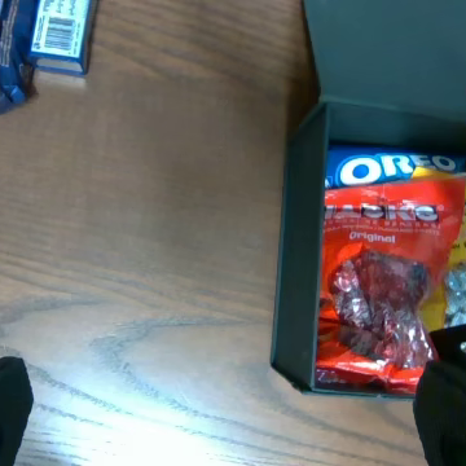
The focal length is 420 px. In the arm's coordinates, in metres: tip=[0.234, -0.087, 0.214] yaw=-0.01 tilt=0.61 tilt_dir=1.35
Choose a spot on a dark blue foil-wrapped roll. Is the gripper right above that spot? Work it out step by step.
Dark blue foil-wrapped roll: pixel (11, 65)
Where the gripper would land: (173, 319)
Offset right in the picture ≈ -0.121 m
Offset up in the picture ≈ 0.179 m
Picture right, in the arm's axes = (cos(yaw), sin(yaw)) = (cos(-0.01), sin(-0.01)) = (1.000, -0.010)
Picture up, in the arm's axes = (-sin(yaw), cos(yaw)) = (0.010, 1.000)
Move = offset right × picture right + offset up × picture up = -0.121 × (1.000, -0.010) + 0.179 × (0.010, 1.000) = (-0.119, 0.180) m
Goal = tip + move = (0.234, -0.087) + (-0.119, 0.180) = (0.115, 0.093) m
Distance to move = √((-0.119)² + 0.180²) = 0.216 m
Lined up (within 0.02 m)? 0.216 ≥ 0.02, so no
